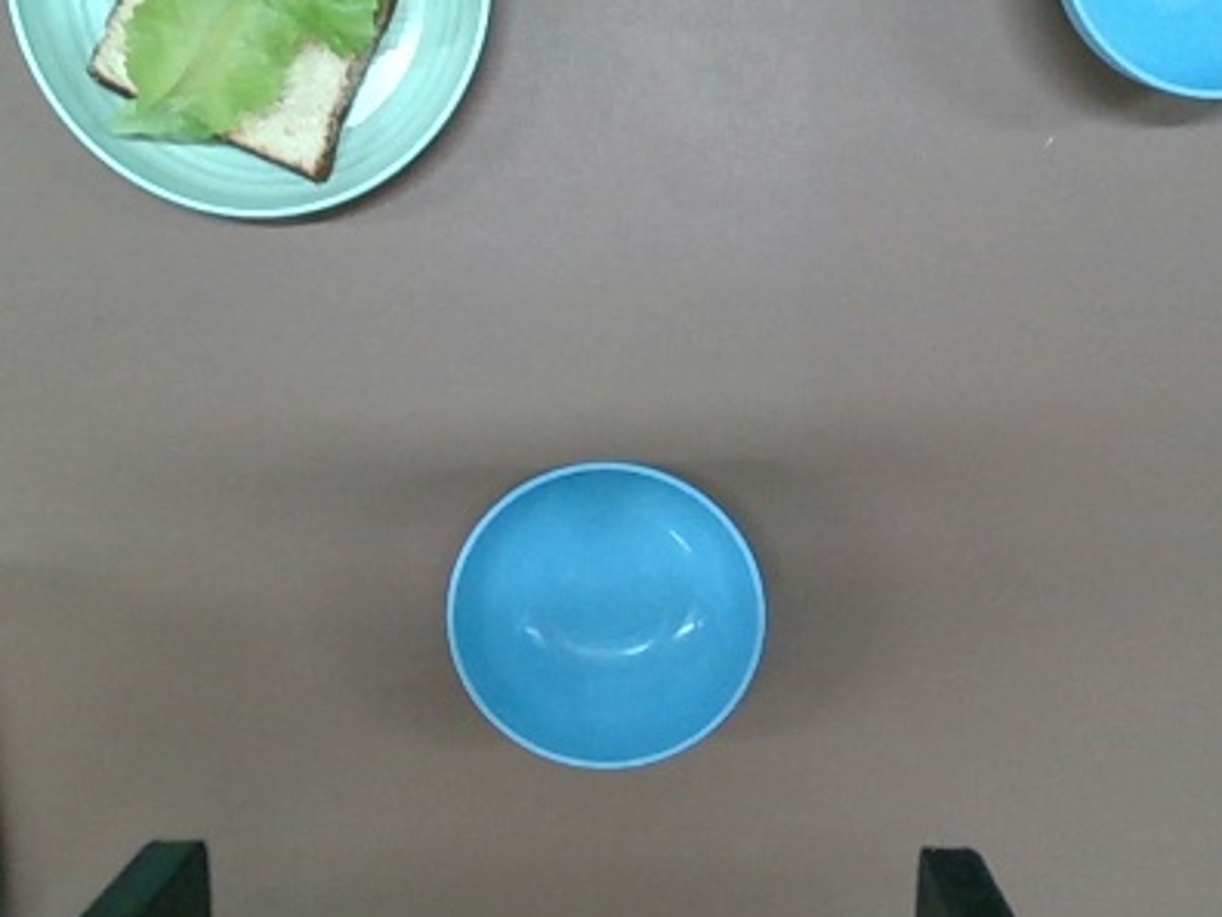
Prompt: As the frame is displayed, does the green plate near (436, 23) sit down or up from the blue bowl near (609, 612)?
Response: Up.

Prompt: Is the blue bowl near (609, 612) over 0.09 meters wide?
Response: Yes.

